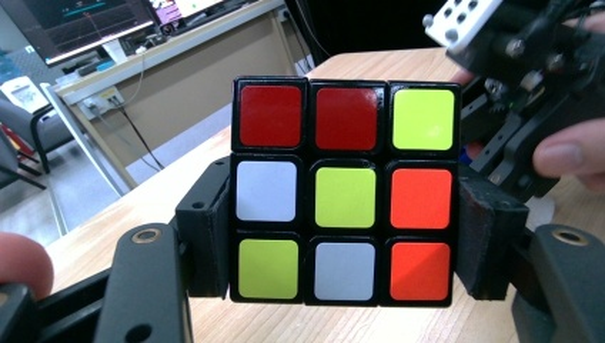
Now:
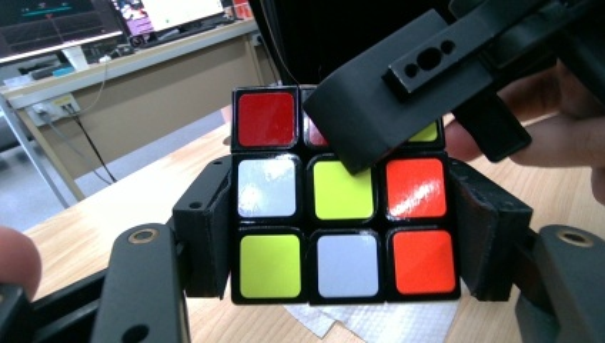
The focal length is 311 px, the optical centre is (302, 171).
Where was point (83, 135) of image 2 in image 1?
[129, 124]
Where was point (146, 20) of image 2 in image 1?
[174, 7]
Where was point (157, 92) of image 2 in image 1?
[192, 77]
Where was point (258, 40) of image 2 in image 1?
[285, 15]
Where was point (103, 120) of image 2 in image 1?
[145, 109]
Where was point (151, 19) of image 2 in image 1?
[179, 5]
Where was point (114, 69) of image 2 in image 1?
[150, 58]
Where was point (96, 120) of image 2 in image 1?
[139, 110]
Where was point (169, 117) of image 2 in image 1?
[204, 102]
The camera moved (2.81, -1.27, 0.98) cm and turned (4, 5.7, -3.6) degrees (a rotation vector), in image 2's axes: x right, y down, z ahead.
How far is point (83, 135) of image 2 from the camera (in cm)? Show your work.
Match in image 1: (129, 124)
Lens distortion: small
With the camera's turn undone = (129, 124) rotated by (-4, -5.7, 3.6) degrees = (91, 131)
Disparity in x = 91 − 83 = 8 px, too small to triangulate
Depth by eye ≈ 134.6 cm
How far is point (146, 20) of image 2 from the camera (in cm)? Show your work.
Match in image 1: (174, 7)
Lens distortion: small
With the camera's turn undone = (174, 7) rotated by (-4, -5.7, 3.6) degrees = (152, 19)
Disparity in x = 152 − 146 = 6 px, too small to triangulate
Depth by eye ≈ 178.7 cm
